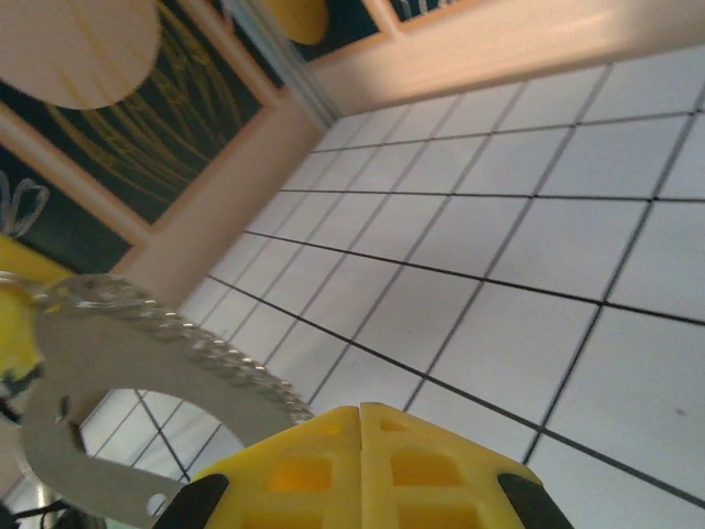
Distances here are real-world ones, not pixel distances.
The distance separating point (421, 328) and point (215, 136) is roughly 0.575 metres.
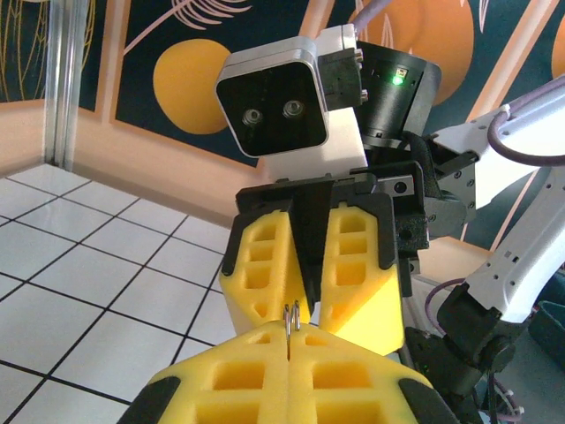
The distance separating point (71, 155) and point (97, 282) is roughly 0.424 metres.
